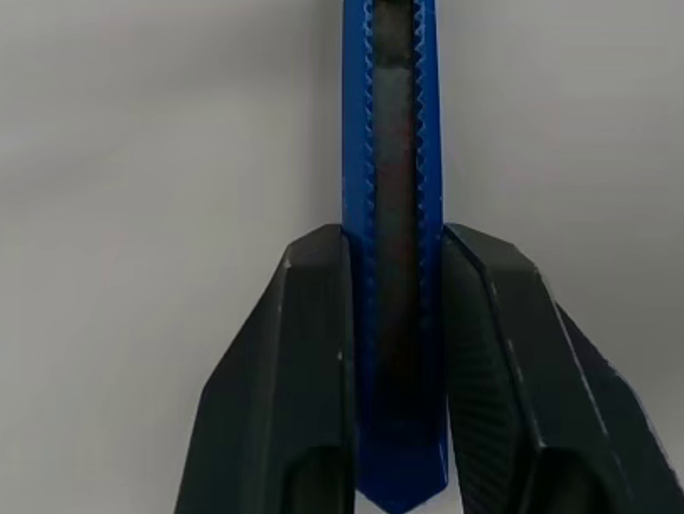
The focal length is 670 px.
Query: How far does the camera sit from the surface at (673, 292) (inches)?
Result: 3.8
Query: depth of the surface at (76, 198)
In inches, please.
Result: 4.1
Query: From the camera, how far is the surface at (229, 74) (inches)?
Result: 4.1
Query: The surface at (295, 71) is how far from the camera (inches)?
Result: 4.0
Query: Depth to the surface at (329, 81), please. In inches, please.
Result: 4.0
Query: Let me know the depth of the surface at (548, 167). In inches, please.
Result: 3.8
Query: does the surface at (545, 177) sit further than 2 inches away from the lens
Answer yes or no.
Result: yes
